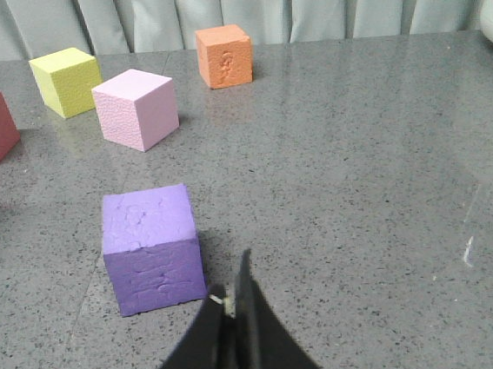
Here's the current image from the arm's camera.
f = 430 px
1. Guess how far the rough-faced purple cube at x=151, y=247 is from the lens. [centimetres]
The rough-faced purple cube at x=151, y=247 sits about 26.0 centimetres away.
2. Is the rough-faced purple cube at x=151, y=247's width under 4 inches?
yes
